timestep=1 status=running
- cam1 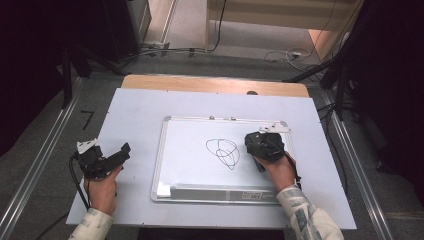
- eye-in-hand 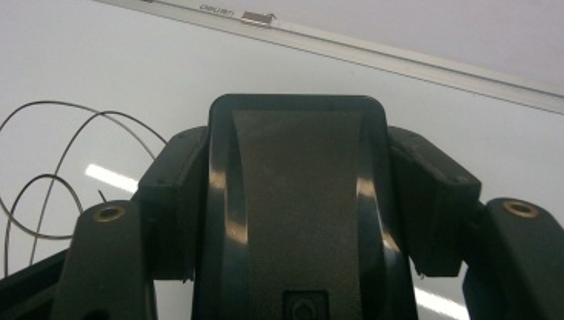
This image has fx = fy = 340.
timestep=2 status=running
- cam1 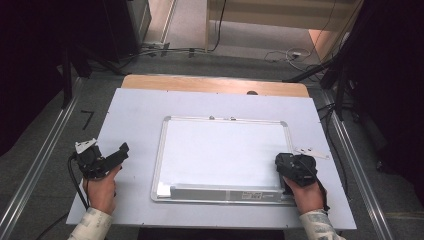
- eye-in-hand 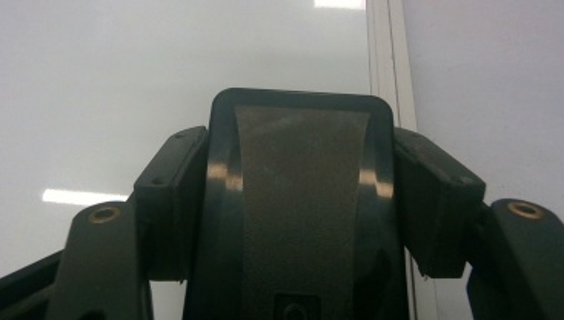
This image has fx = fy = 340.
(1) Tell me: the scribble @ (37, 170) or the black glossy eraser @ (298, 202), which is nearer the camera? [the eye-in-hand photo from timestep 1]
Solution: black glossy eraser
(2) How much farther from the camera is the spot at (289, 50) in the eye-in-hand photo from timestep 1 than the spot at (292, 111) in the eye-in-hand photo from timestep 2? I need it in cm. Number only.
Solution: 10.7
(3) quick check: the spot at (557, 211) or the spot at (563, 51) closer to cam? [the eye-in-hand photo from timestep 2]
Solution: spot at (557, 211)
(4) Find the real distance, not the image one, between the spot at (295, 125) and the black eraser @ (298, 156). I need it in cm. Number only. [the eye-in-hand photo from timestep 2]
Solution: 0.9
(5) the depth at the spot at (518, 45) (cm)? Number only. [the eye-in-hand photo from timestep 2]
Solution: 16.6
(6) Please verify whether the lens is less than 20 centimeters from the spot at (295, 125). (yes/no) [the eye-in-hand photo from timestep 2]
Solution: Yes
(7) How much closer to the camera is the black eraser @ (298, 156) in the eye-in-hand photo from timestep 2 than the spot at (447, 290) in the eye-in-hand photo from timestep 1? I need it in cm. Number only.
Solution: 4.8
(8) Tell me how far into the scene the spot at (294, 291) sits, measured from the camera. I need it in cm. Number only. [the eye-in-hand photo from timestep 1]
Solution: 7.1
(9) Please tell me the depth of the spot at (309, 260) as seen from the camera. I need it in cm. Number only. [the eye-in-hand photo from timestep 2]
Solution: 7.2
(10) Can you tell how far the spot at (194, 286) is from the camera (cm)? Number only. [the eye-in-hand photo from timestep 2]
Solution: 7.3
